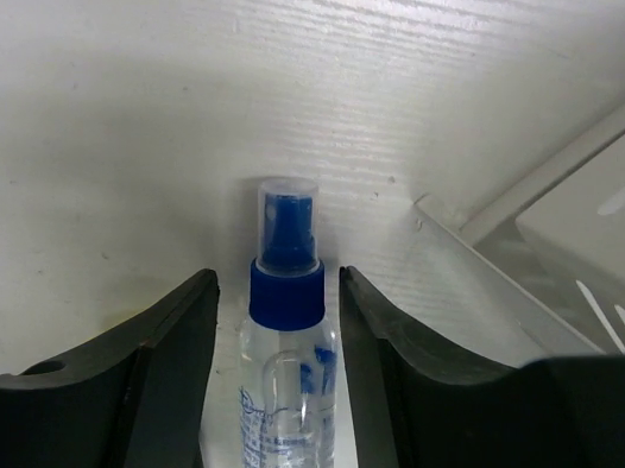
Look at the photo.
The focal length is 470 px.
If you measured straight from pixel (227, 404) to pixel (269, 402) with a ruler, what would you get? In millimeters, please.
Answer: Pixel (227, 404) and pixel (269, 402) are 35 millimeters apart.
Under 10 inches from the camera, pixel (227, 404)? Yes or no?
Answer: Yes.
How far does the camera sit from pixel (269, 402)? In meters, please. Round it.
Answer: Pixel (269, 402) appears at a camera distance of 0.15 meters.
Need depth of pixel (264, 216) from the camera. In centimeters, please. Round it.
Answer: The depth of pixel (264, 216) is 14 centimeters.
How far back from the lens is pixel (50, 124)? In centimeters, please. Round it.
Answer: Looking through the camera, pixel (50, 124) is about 13 centimeters away.
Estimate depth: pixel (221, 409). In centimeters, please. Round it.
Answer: Pixel (221, 409) has a depth from the camera of 17 centimeters.
